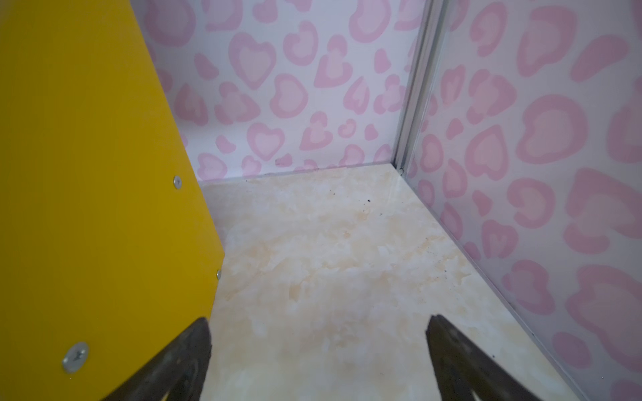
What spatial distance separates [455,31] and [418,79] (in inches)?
3.14

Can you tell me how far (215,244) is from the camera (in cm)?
28.2

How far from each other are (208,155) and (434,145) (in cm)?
44.1

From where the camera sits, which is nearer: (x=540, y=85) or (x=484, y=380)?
(x=484, y=380)

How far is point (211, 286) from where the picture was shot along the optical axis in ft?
0.853

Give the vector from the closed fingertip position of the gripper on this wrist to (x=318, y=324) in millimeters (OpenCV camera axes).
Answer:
(1, 76, 152)

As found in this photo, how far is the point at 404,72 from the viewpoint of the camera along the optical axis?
42.6 cm

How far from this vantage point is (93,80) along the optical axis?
122 millimetres

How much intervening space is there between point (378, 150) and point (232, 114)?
312 millimetres

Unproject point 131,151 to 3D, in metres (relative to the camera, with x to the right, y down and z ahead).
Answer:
(-0.121, -0.030, 0.146)

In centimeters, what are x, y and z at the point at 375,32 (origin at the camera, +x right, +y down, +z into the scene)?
(9.4, -26.5, 37.6)

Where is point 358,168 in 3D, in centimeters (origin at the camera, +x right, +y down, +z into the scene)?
(8.5, -6.6, 47.8)

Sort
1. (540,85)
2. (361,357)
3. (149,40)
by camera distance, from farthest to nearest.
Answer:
1. (149,40)
2. (540,85)
3. (361,357)

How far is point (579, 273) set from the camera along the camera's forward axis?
9.44 inches

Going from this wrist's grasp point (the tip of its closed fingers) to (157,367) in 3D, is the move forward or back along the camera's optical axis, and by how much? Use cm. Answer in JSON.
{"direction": "back", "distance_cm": 2.7}

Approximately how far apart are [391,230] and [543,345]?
0.221m

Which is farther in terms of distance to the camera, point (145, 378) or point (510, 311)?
point (510, 311)

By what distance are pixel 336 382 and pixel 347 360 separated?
0.021 metres

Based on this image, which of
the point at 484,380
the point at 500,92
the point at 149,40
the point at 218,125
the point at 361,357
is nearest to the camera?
the point at 484,380

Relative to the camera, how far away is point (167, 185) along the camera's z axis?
18.3 cm

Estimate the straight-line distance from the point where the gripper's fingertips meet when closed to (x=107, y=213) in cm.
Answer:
12.6

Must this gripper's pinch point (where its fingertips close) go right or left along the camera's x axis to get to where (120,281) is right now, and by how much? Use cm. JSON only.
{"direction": "left", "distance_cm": 11.2}

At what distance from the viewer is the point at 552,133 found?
0.254 m

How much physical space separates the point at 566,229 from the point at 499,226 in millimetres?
78

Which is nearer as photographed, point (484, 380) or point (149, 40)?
point (484, 380)

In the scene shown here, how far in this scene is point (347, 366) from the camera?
0.219 m

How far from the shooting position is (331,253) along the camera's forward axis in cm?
31.6
